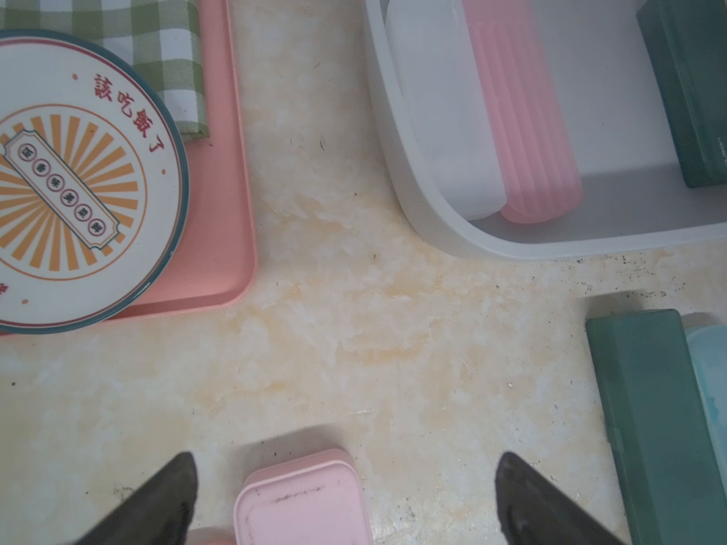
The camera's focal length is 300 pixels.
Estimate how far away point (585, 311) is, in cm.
28.1
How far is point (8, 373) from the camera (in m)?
0.23
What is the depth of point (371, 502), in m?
0.24
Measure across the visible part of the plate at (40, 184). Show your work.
True size: about 20.1 cm
Edge pixels: (39, 31), (39, 332)
Size in the image = 332 - 31 = 301 px
